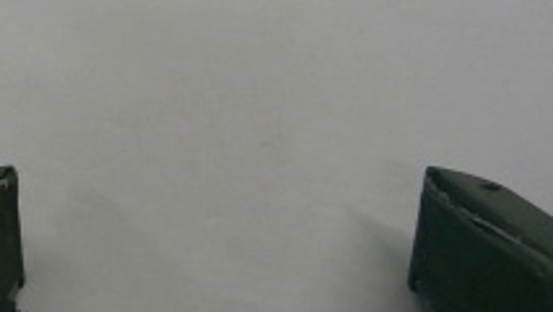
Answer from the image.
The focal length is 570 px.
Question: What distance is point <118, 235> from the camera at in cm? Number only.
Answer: 11

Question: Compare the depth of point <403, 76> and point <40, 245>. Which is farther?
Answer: point <403, 76>

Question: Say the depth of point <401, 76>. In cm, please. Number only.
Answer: 14

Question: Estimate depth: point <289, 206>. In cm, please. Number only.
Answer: 12

